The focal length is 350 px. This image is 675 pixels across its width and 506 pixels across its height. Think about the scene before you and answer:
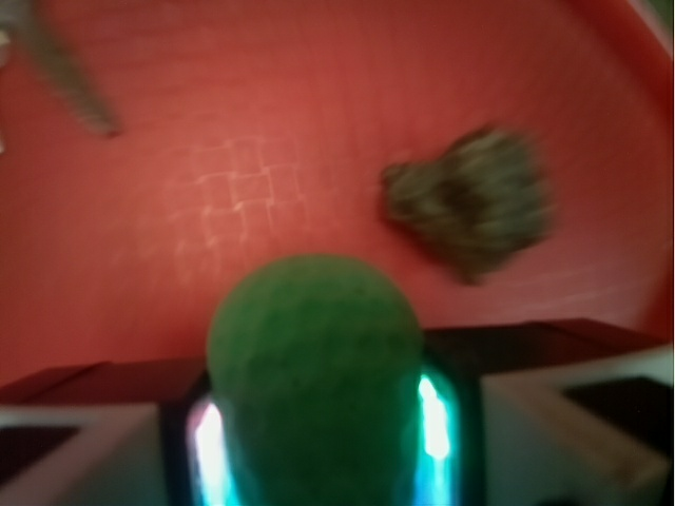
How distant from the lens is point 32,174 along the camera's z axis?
0.318ft

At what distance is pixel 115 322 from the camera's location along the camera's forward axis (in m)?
0.100

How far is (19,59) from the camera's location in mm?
95

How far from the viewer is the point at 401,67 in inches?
4.26

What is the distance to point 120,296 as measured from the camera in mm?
100

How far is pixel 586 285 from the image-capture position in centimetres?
11.5

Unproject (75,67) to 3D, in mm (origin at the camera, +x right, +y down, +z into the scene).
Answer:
(-75, -58, 98)

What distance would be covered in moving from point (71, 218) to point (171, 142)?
37 millimetres

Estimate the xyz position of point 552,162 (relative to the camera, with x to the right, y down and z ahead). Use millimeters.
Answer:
(78, -32, 113)

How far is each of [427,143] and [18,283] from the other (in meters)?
0.132

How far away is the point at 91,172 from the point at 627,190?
0.585 feet

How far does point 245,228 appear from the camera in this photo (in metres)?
0.104

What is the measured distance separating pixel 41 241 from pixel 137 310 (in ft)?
0.115

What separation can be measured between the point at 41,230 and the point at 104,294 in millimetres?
27

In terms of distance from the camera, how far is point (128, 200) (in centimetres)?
10.0

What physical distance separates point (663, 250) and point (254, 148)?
5.95 inches

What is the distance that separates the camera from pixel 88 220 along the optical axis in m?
0.099

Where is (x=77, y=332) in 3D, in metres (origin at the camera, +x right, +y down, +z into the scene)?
(-0.072, 0.022, 0.098)
